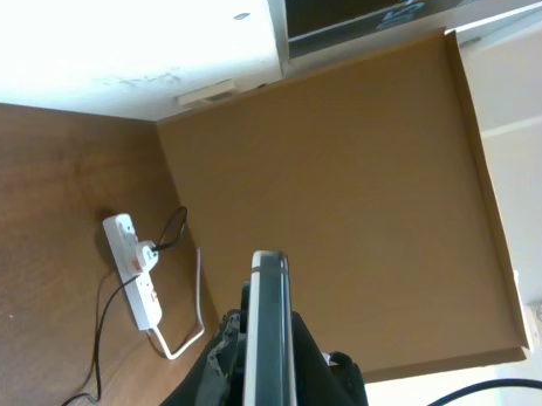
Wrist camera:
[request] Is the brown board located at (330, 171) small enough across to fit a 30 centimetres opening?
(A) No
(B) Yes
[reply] (A)
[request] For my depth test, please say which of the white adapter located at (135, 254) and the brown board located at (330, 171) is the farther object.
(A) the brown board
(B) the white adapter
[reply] (A)
